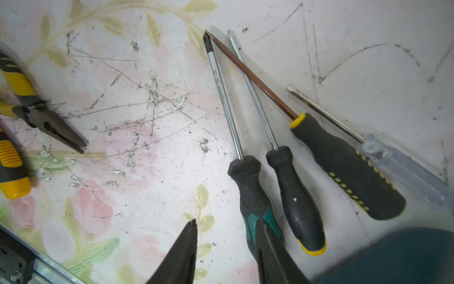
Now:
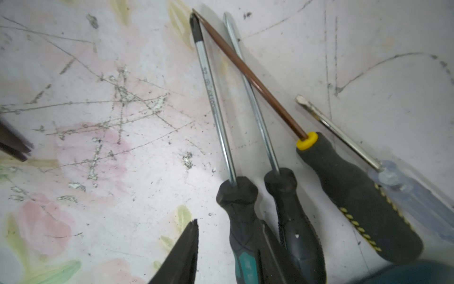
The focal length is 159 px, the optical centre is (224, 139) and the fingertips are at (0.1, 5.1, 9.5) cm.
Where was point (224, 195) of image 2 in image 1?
[233, 167]
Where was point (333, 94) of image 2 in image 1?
[318, 83]
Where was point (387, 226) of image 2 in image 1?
[370, 185]
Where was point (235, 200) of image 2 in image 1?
[241, 168]
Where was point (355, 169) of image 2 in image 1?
[338, 139]
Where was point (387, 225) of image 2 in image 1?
[370, 185]
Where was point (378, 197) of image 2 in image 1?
[359, 160]
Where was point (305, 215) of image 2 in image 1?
[302, 184]
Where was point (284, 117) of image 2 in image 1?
[278, 103]
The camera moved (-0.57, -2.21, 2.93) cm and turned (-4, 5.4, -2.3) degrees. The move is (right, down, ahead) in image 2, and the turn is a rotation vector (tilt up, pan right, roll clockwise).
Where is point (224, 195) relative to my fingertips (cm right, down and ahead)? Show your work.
Match in image 1: (233, 167)
Lens distortion: small
With the camera's turn undone = (233, 167) rotated by (4, -5.4, 2.3) degrees = (217, 156)
Shift in y = 156 − 195 = -39 px
Pixels from centre = 156 − 139 = 17 px
Depth = (focal length × move down − pixels from centre × move ahead) / shift = (159 × (-2.21) − 17 × 2.93) / (-39) = (-351.39 − 49.81) / (-39) = -401.2 / (-39) = 10.3 cm
Right of the camera ≈ 0.0 cm
Down from the camera ≈ 3.4 cm
From the fingertips = (right, down, depth) − fingertips = (0.0, 3.4, 10.3) − (0.1, 5.1, 9.5) = (-0.1, -1.7, 0.8) cm
Between the fingers? maybe
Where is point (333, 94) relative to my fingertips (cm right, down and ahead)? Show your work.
Match in image 1: (318, 83)
Lens distortion: small
With the camera's turn undone = (318, 83) rotated by (4, -5.4, 2.3) degrees = (303, 77)
Shift in x = 303 − 333 = -30 px
Pixels from centre = 303 − 224 = 79 px
Depth = (focal length × move right − pixels from centre × move ahead) / shift = (159 × (-0.57) − 79 × 2.93) / (-30) = (-90.63 − 231.47) / (-30) = -322.1 / (-30) = 10.7 cm
Right of the camera ≈ 7.4 cm
Down from the camera ≈ -2.8 cm
From the fingertips = (right, down, depth) − fingertips = (7.4, -2.8, 10.7) − (0.1, 5.1, 9.5) = (7.3, -7.9, 1.2) cm
Between the fingers? no
